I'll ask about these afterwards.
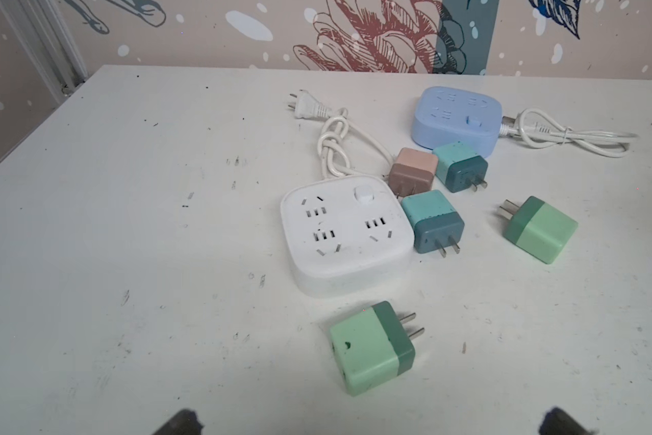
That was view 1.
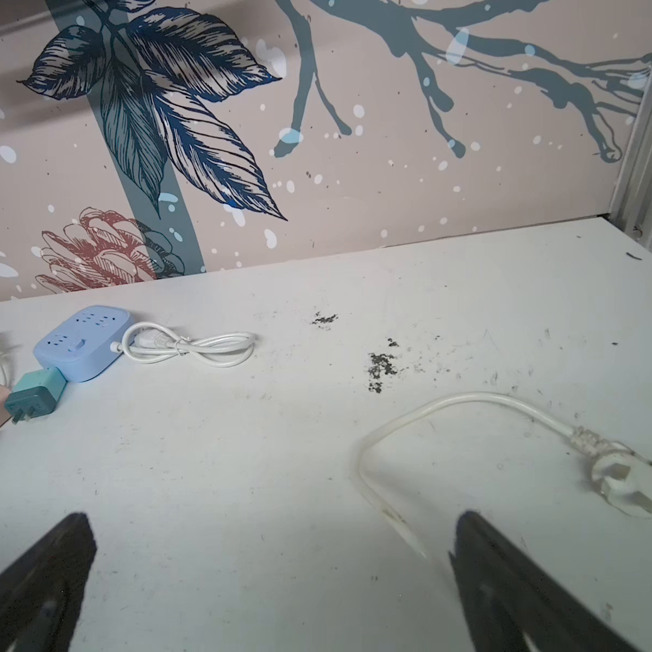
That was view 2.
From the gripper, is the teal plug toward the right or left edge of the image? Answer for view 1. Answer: right
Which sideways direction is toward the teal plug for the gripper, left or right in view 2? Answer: left
